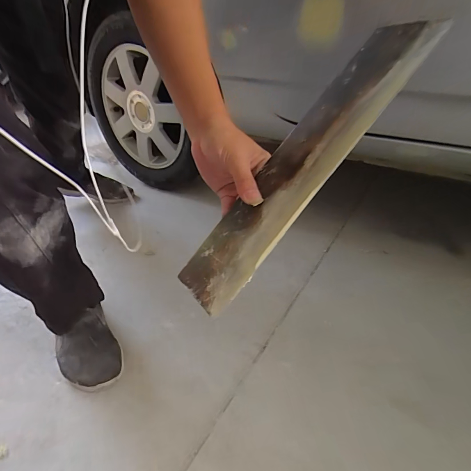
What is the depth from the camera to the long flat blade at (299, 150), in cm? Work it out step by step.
Edges: (419, 21), (196, 301)
Physical size parallel to the image plane: about 37.2 cm
Apparent size = sqrt((419 - 196)^2 + (301 - 21)^2) = 358 px
Focal length: about 310 px
Distance from the camera = focal length * physical size / apparent size = 310 * 37.2 / 358 = 32.2 cm
